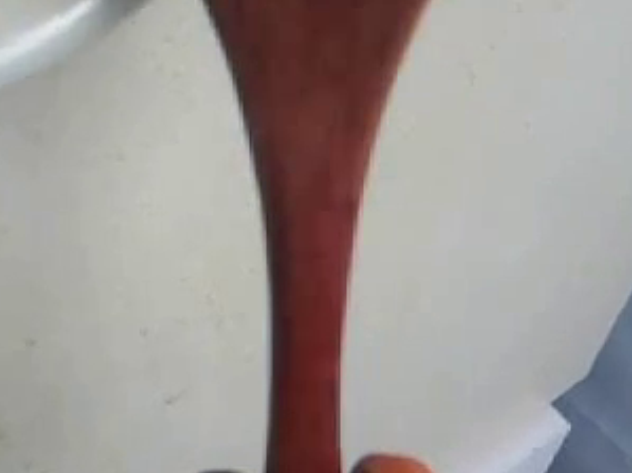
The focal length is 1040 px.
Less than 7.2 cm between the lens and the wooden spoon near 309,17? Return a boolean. false
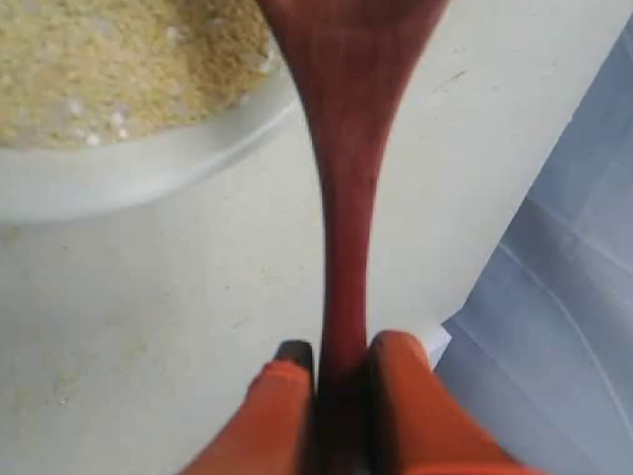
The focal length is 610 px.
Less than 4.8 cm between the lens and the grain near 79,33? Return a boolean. false
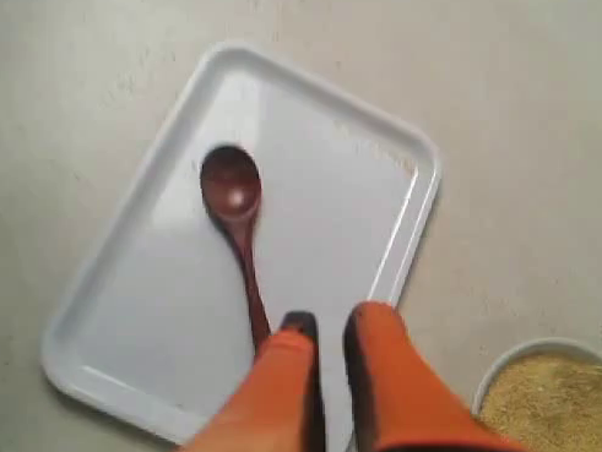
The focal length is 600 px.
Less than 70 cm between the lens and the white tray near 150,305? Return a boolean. true
